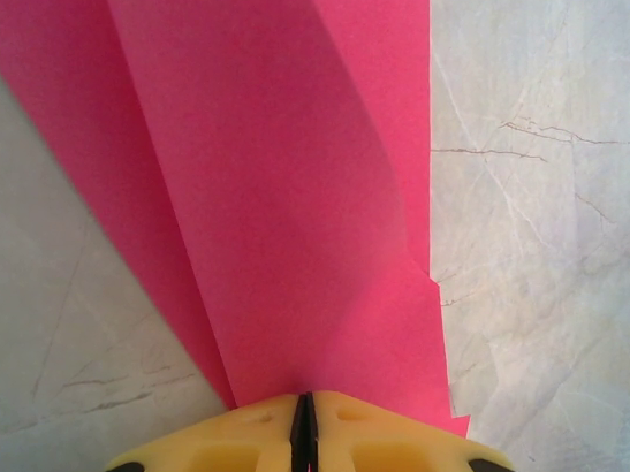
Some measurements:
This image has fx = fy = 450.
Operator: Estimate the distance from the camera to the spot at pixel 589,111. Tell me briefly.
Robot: 5 inches.
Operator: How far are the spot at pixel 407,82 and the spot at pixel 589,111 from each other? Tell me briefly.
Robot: Roughly 3 inches in a straight line.
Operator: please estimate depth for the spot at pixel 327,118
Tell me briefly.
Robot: Approximately 3 inches.
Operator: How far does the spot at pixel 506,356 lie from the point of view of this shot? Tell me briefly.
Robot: Looks like 5 inches.
